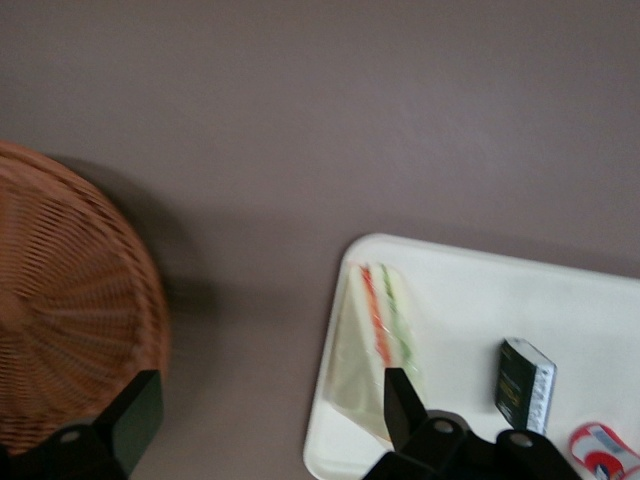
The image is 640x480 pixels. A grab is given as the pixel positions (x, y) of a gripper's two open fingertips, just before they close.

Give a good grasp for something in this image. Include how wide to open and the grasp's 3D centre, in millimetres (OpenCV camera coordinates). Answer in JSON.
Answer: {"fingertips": [[324, 414], [406, 427]], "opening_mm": 86, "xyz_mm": [44, 178, 392]}

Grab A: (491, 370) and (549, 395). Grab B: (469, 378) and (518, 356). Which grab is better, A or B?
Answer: A

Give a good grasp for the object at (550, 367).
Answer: [[489, 357], [558, 367]]

